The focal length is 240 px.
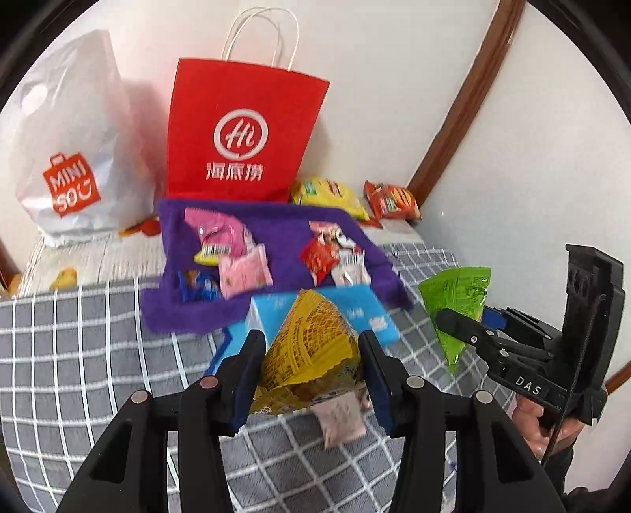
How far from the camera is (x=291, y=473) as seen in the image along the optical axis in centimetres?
17.1

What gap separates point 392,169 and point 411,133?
0.417 ft

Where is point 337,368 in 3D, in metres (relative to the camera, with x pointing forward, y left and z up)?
(0.091, -0.010, -0.037)

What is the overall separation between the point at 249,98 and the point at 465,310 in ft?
1.21

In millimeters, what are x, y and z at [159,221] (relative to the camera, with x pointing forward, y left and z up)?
(351, 262, 91)

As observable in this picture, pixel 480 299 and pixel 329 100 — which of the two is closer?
pixel 480 299

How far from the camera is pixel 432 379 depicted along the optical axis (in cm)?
29.7

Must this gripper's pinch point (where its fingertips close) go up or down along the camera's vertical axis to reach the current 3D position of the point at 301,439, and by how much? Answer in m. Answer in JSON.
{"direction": "down", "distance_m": 0.131}

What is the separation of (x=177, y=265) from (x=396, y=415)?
279mm

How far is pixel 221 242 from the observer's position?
0.948 ft

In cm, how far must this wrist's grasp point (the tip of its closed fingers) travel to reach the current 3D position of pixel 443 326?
11.1

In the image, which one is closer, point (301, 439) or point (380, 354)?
point (380, 354)

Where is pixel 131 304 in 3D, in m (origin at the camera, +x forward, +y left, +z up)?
(0.230, 0.216, -0.036)

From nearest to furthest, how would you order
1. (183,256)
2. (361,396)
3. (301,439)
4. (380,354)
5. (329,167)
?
(380,354) < (301,439) < (361,396) < (183,256) < (329,167)

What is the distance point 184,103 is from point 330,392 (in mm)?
366

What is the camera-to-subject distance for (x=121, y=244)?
289 mm

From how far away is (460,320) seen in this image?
0.16 meters

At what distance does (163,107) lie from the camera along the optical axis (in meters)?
0.28

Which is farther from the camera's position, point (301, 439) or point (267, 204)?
point (267, 204)

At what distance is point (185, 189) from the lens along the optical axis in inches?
13.57

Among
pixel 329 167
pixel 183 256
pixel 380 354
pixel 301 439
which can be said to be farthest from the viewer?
pixel 329 167

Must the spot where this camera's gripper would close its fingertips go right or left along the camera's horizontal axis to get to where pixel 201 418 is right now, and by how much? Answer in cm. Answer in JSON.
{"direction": "left", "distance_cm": 3.2}

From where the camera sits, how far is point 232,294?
28.7 centimetres

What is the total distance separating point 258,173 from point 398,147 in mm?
427

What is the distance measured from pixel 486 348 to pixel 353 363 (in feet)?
0.37

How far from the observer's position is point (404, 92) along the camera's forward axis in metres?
0.43

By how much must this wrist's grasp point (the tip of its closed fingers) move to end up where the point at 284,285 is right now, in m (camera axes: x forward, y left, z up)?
(0.204, 0.037, 0.019)
